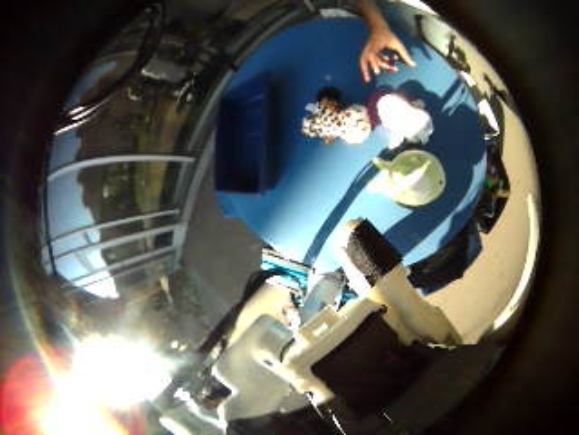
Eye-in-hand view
How much extra distance from the camera does the spot at column 181, row 269 have compared with the spot at column 239, row 154?
Answer: 282.2 cm
Report the point-to-point distance between the spot at column 294, row 102 and the spot at column 288, row 100.
Answer: 2.4 cm
Need depth of the spot at column 245, row 196 from the camera.
Answer: 52.9 cm
Report the depth value at the spot at column 288, row 100.
Answer: 36.9 cm
Could you estimate how far the spot at column 294, row 102 is from the camera?
Answer: 36.2 cm
please estimate depth for the spot at column 301, row 145
Answer: 38.5 cm
How far away does the spot at column 194, row 194 sit from the point where this was shot?
Answer: 203.8 cm
